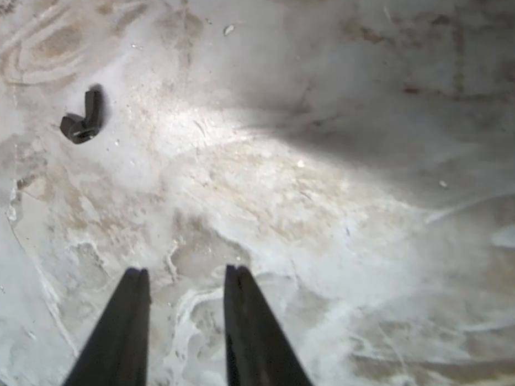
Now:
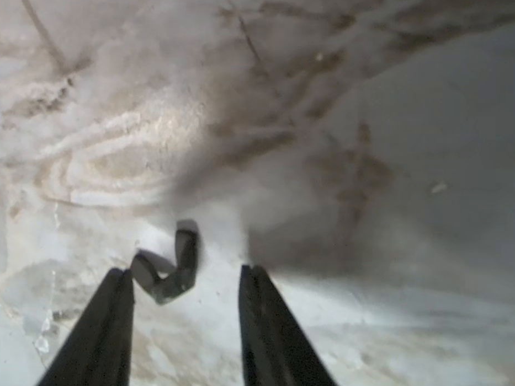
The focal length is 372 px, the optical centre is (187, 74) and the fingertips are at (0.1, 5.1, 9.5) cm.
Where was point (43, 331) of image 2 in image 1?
[11, 201]
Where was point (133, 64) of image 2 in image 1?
out of view
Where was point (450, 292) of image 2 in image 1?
[249, 108]
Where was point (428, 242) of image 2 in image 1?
[231, 71]
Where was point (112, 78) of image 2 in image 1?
out of view
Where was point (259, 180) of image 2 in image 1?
[131, 43]
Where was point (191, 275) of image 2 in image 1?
[98, 127]
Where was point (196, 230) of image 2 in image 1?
[100, 91]
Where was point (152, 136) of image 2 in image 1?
[67, 21]
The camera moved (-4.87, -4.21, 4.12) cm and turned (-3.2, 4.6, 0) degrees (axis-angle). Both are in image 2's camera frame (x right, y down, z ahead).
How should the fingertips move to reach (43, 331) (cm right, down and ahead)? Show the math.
Same point in image 1: (11, 201)
Lens distortion: small
Without the rotation = (11, 201) rotated by (3.2, -4.6, 0) degrees = (-24, 183)
Disparity in y = 183 − 331 = -148 px
Pixels from centre = 183 − 74 = 109 px
Depth = (focal length × move down − pixels from centre × move ahead) ÷ disparity = (372 × (-4.21) − 109 × 4.12) ÷ (-148) = (-1566.12 − 449.08) ÷ (-148) = -2015.2 ÷ (-148) = 13.6 cm
Right of the camera ≈ -5.3 cm
Down from the camera ≈ 8.8 cm
From the fingertips = (right, down, depth) − fingertips = (-5.3, 8.8, 13.6) − (0.1, 5.1, 9.5) = (-5.4, 3.7, 4.1) cm
Between the fingers? no
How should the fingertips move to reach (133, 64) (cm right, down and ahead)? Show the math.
Same point in image 1: out of view, so can't triangulate
Depth ≈ 9.3 cm
Right of the camera = (x − centre x) × depth ÷ focal length = (133 − 187) × 9.3 ÷ 372 = -1.4 cm
Down from the camera = (y − centre y) × depth ÷ focal length = (64 − 74) × 9.3 ÷ 372 = -0.2 cm
From the fingertips = (right, down, depth) − fingertips = (-1.4, -0.2, 9.3) − (0.1, 5.1, 9.5) = (-1.5, -5.3, -0.2) cm
Between the fingers? no
